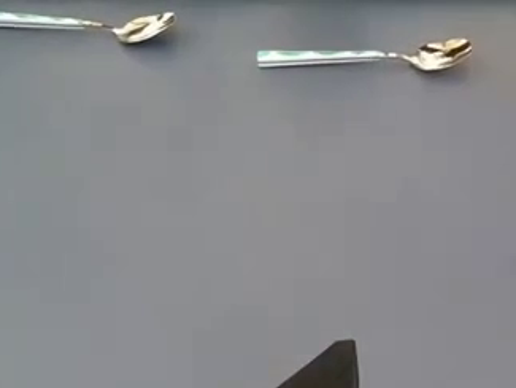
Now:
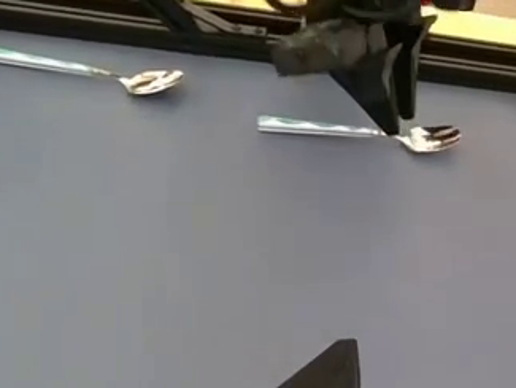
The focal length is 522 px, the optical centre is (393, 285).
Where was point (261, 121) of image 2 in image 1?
[260, 56]
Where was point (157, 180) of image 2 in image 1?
[161, 128]
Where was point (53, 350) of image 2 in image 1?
[79, 306]
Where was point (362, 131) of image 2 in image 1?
[368, 54]
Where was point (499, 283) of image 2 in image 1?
out of view
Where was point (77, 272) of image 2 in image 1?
[92, 228]
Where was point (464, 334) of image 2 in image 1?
[490, 253]
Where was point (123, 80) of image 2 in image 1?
[115, 30]
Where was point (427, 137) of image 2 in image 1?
[437, 54]
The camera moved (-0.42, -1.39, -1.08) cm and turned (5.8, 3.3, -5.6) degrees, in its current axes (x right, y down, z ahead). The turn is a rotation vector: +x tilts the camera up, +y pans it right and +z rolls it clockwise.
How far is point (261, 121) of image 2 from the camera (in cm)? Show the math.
In image 1: (260, 56)
Lens distortion: small
Without the rotation = (260, 56) rotated by (-5.8, -3.3, 5.6) degrees = (253, 101)
Disparity in y = 101 − 121 = -20 px
Pixels from centre = 101 − 285 = -184 px
Depth = (focal length × move down − pixels from centre × move ahead) / disparity = (522 × (-1.39) − (-184) × (-1.08)) / (-20) = (-725.58 − 198.72) / (-20) = -924.3 / (-20) = 46.2 cm
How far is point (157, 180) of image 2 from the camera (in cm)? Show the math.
In image 1: (161, 128)
Lens distortion: small
Without the rotation = (161, 128) rotated by (-5.8, -3.3, 5.6) degrees = (145, 158)
Disparity in y = 158 − 180 = -22 px
Pixels from centre = 158 − 285 = -127 px
Depth = (focal length × move down − pixels from centre × move ahead) / disparity = (522 × (-1.39) − (-127) × (-1.08)) / (-22) = (-725.58 − 137.16) / (-22) = -862.74 / (-22) = 39.2 cm
